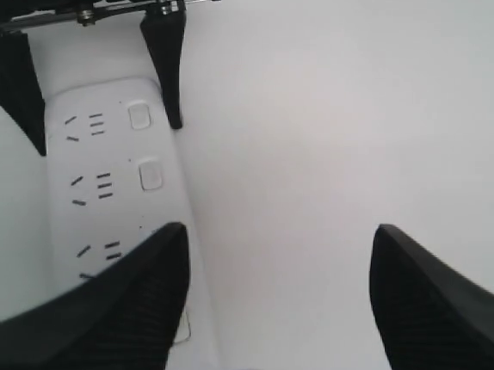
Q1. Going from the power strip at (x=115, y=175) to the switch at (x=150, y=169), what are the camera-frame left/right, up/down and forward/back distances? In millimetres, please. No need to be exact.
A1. right 19 mm, up 3 mm, forward 3 mm

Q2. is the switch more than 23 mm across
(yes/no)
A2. no

